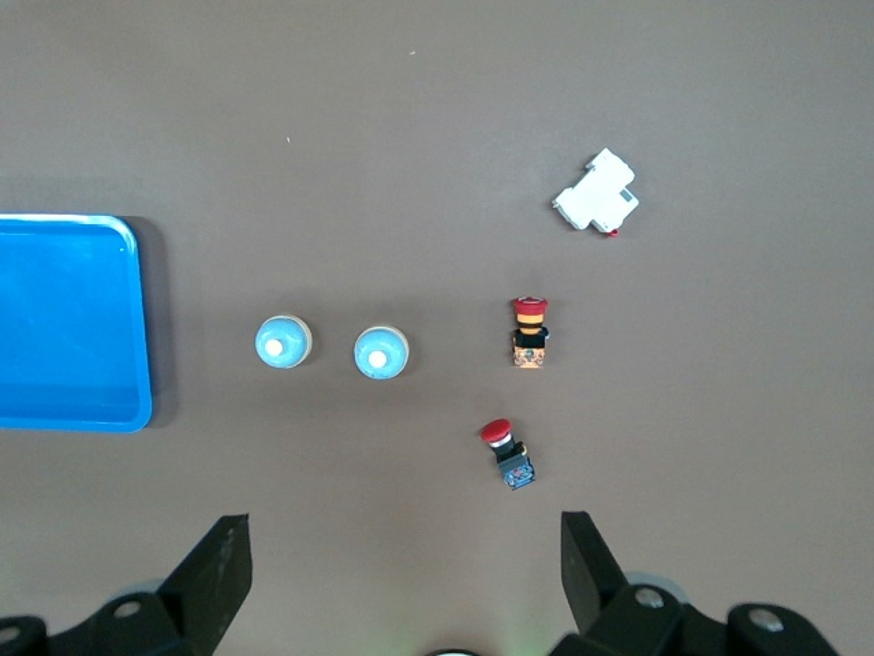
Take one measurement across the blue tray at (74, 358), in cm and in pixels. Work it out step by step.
Physical span ~ 26.1 cm
Edges: (75, 216), (75, 429)
Span in the image = 429 - 216 = 213 px
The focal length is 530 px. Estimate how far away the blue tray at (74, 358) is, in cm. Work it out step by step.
Distance = focal length * physical span / span in the image = 530 * 26.1 / 213 = 64.9 cm
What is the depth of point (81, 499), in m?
0.71
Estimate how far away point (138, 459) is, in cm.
68.9
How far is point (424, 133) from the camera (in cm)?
58.6
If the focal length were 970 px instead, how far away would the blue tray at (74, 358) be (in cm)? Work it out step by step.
Distance = focal length * physical span / span in the image = 970 * 26.1 / 213 = 118.9 cm
